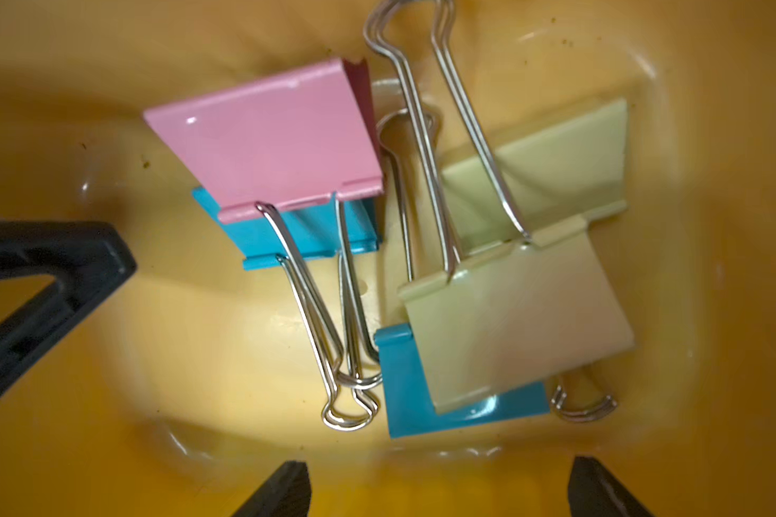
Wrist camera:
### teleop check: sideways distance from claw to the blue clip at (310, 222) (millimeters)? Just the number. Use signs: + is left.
40

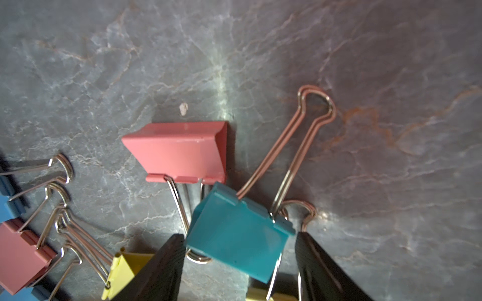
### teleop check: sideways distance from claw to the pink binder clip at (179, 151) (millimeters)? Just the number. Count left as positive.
32

